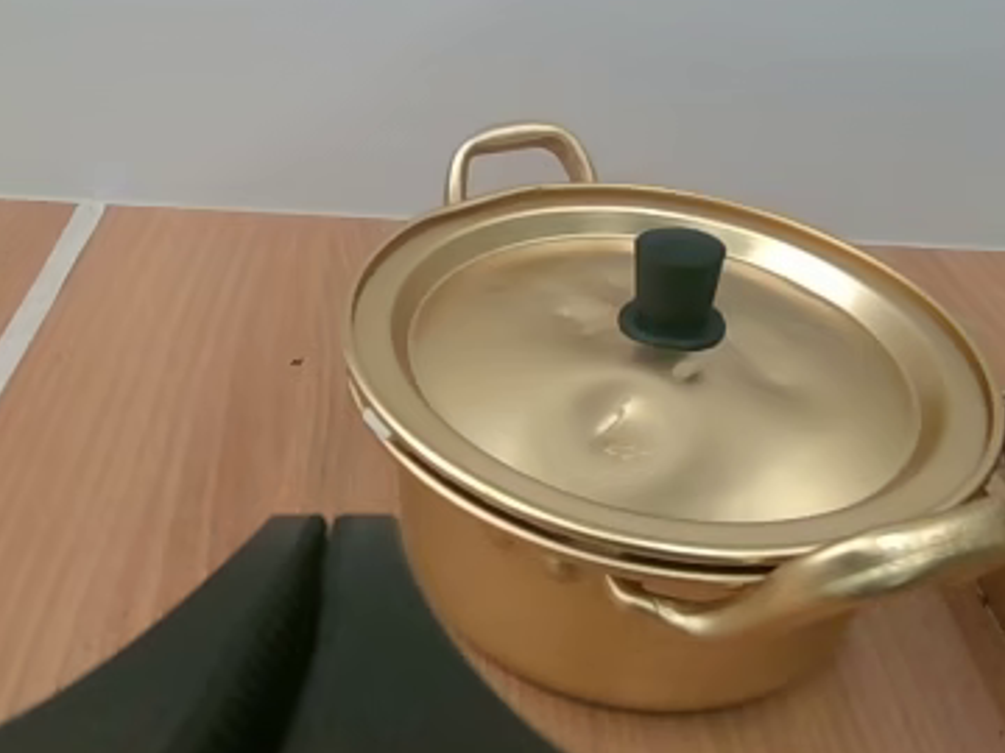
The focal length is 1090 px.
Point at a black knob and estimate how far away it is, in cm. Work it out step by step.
Location: (682, 260)
Edges: (672, 230), (672, 347)
Span in pixels = 347 - 230 = 117 px
True span ≈ 3.0 cm
Depth = focal length · true span / span in pixels = 1090 · 3.0 / 117 = 27.9 cm
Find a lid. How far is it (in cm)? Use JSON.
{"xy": [545, 350], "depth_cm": 28.0}
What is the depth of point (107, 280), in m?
0.44
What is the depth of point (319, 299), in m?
0.44
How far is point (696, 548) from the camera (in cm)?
21.8
